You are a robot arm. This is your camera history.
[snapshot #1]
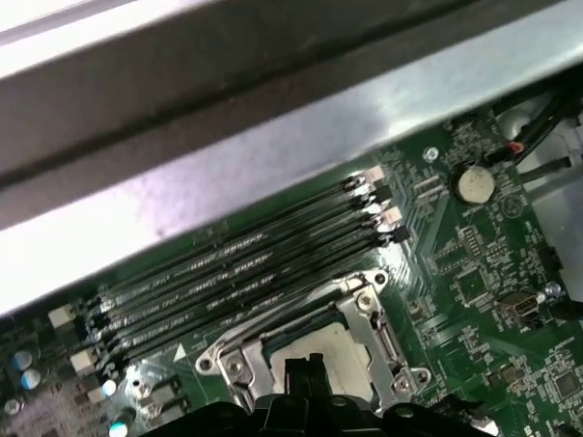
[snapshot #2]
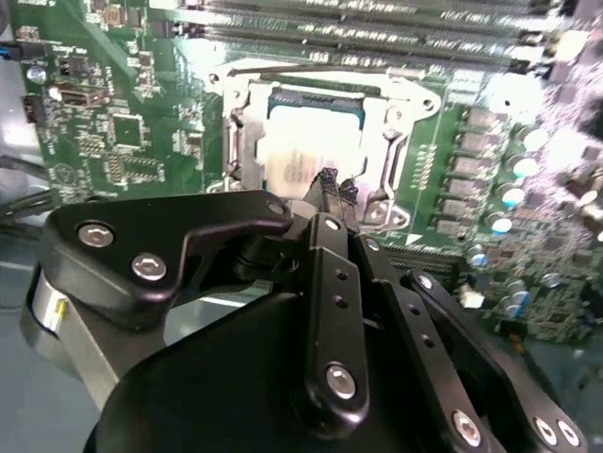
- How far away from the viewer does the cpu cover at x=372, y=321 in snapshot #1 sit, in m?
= 0.186
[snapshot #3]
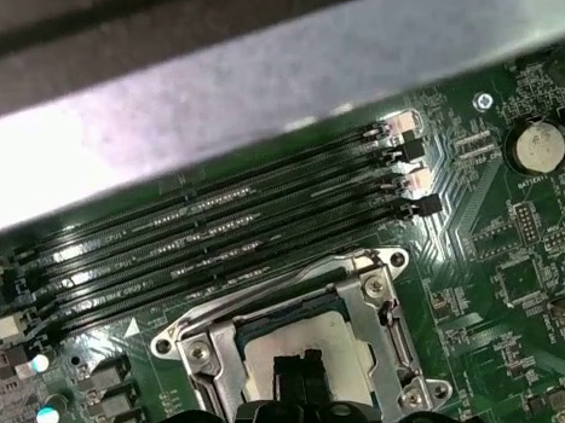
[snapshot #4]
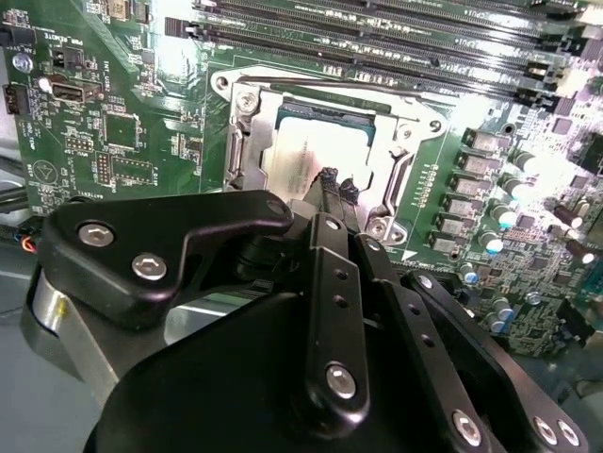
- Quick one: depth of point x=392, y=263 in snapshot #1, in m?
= 0.195
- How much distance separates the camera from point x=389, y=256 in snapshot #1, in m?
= 0.195
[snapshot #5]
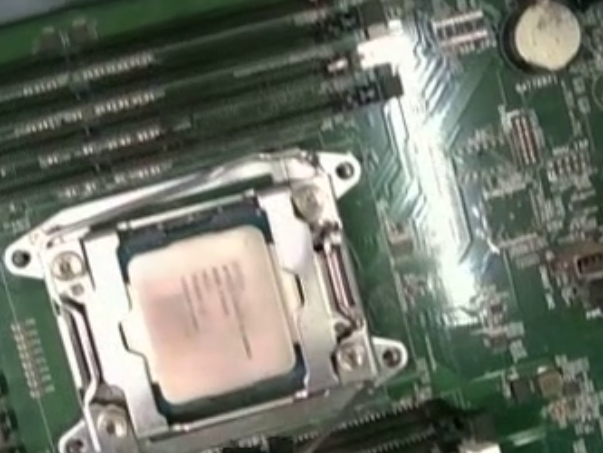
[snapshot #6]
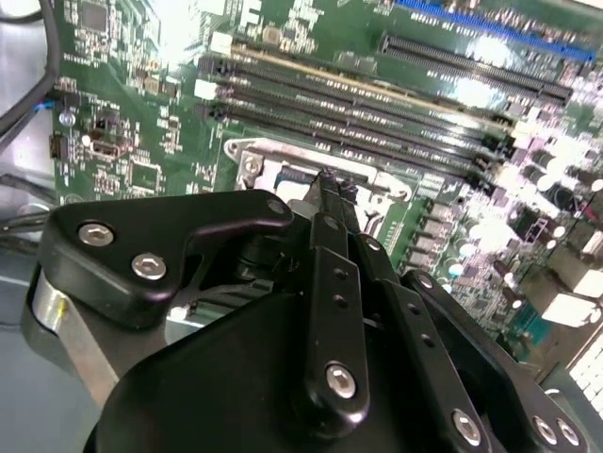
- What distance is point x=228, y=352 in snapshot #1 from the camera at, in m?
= 0.177
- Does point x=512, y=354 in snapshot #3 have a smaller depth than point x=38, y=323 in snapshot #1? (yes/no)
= no
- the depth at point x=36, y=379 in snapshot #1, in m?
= 0.159
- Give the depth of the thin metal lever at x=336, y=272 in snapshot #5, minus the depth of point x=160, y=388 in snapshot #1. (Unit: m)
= 0.034
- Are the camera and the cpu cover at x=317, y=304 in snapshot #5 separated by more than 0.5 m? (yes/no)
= no
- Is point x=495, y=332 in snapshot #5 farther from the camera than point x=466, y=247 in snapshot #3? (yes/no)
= yes
